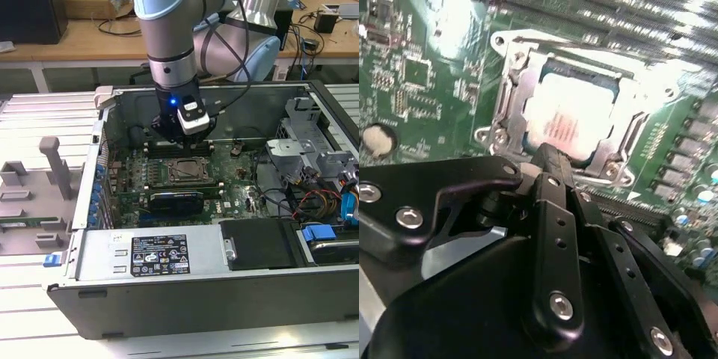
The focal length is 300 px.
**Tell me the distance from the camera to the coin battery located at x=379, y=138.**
19 cm

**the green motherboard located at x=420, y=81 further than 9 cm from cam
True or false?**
true

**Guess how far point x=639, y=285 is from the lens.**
8 cm

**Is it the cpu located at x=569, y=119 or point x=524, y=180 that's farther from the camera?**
the cpu located at x=569, y=119

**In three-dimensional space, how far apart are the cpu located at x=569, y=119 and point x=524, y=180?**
6 cm

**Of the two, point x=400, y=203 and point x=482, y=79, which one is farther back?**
point x=482, y=79

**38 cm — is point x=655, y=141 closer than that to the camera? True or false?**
true

